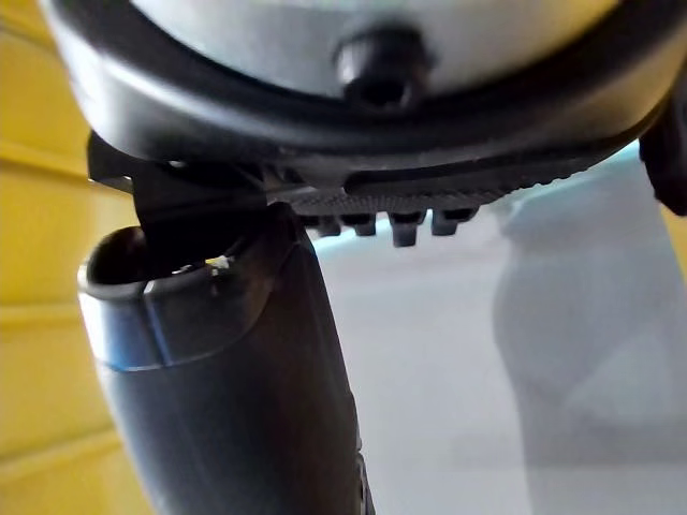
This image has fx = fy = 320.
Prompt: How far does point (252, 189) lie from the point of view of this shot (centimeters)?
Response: approx. 6.4cm

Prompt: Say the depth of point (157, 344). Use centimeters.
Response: approx. 5.6cm

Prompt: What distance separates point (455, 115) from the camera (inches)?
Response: approx. 1.9in

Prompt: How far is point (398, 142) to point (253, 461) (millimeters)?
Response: approx. 64mm

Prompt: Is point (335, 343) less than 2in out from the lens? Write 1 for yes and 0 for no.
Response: 0

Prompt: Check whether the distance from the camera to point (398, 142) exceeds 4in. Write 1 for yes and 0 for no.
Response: 0

